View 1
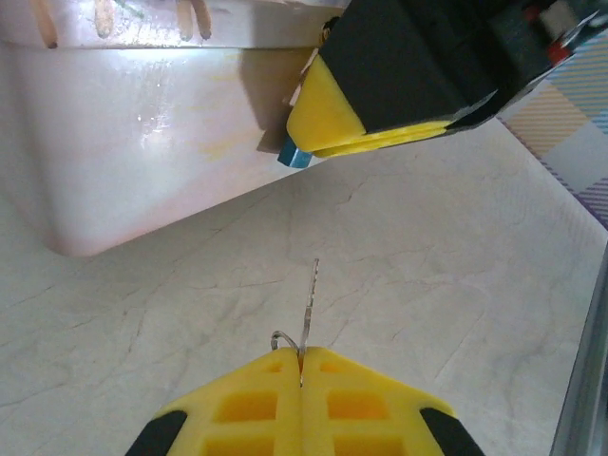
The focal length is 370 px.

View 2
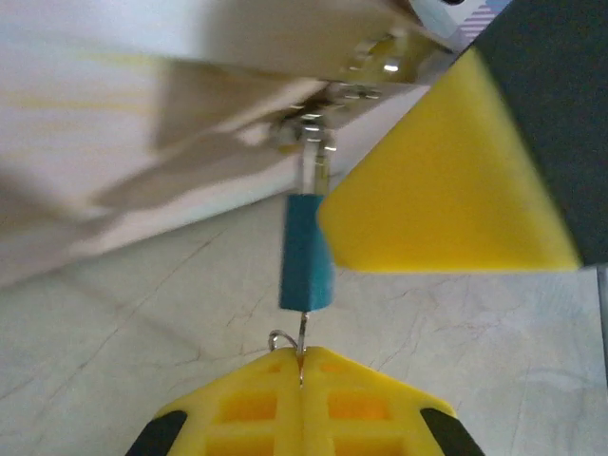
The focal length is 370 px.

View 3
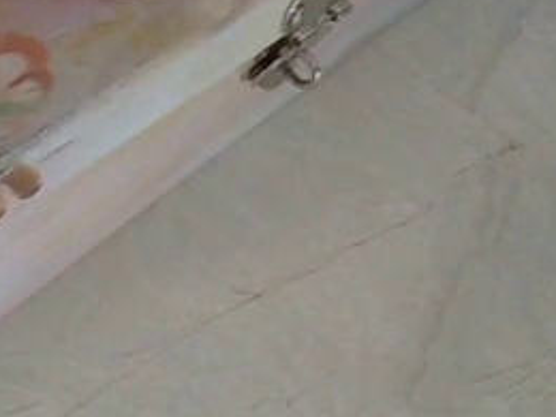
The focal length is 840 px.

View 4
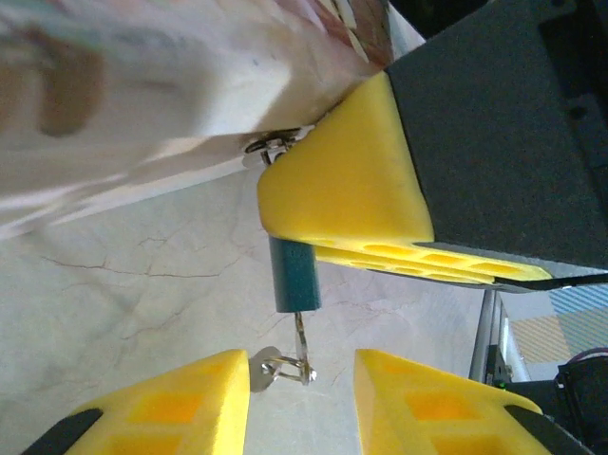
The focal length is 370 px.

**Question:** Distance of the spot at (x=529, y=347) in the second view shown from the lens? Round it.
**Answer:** 26 centimeters.

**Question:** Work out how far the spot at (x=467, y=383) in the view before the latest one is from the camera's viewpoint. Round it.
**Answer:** 23 centimeters.

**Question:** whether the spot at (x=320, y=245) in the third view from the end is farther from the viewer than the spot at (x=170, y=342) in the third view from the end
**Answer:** Nope.

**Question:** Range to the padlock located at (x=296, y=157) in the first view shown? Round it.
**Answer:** 17 centimeters.

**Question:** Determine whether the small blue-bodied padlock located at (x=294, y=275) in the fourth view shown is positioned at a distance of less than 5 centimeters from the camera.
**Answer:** Nope.

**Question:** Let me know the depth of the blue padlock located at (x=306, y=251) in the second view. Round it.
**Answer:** 9 centimeters.

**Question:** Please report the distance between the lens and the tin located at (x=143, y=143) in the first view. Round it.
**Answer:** 12 centimeters.

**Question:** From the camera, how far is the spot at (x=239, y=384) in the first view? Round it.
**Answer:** 7 centimeters.

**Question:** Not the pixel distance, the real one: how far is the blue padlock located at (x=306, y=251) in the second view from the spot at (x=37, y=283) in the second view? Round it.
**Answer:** 7 centimeters.

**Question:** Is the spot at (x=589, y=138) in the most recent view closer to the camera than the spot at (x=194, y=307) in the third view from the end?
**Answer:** Yep.

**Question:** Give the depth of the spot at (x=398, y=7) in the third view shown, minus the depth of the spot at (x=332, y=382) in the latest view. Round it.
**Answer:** 7 centimeters.

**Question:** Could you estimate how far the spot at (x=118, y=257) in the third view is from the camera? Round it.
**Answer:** 21 centimeters.

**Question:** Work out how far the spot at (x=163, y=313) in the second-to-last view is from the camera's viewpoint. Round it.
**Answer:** 21 centimeters.

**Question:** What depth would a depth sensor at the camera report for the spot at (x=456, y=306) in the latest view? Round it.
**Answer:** 42 centimeters.

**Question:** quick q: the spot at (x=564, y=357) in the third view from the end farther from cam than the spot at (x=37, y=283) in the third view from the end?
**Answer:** Yep.

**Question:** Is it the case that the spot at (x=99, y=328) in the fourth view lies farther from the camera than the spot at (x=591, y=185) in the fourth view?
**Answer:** Yep.

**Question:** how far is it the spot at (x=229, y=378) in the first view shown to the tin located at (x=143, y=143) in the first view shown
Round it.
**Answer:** 8 centimeters.

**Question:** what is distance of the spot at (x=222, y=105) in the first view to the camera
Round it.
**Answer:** 14 centimeters.

